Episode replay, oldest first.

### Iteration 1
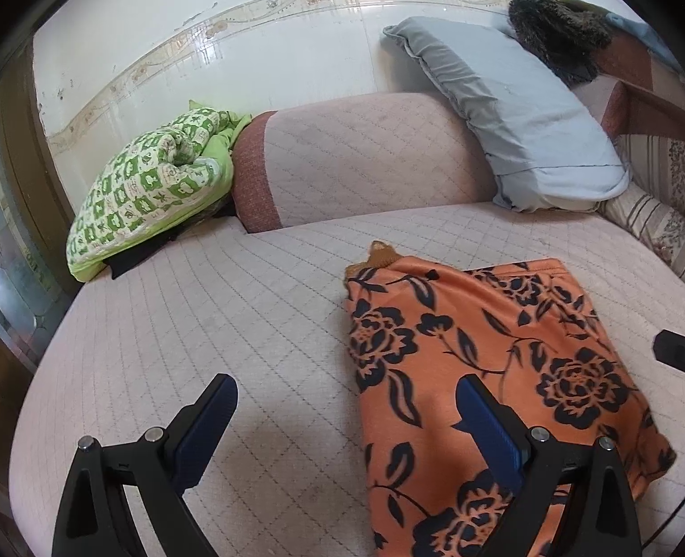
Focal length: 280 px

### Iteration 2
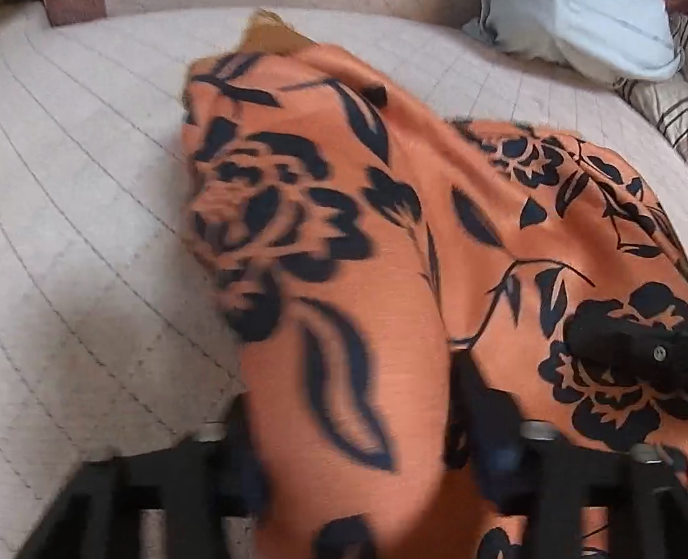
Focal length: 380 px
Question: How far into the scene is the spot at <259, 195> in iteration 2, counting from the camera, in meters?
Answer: about 0.110 m

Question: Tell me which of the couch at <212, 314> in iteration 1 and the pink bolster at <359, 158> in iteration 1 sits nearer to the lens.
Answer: the couch

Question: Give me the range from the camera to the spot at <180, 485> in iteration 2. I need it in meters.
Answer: about 0.066 m

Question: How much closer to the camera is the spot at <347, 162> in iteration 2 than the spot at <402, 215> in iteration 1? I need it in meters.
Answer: 0.344 m

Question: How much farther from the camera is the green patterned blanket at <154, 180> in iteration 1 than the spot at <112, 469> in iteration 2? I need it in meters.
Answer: 0.277 m

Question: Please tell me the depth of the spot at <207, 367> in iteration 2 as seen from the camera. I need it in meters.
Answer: about 0.152 m

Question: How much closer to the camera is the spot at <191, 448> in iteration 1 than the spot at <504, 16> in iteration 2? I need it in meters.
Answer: 0.243 m

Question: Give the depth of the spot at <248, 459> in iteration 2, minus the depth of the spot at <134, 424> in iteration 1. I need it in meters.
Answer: -0.122 m

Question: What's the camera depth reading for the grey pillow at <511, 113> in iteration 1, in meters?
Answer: about 0.315 m

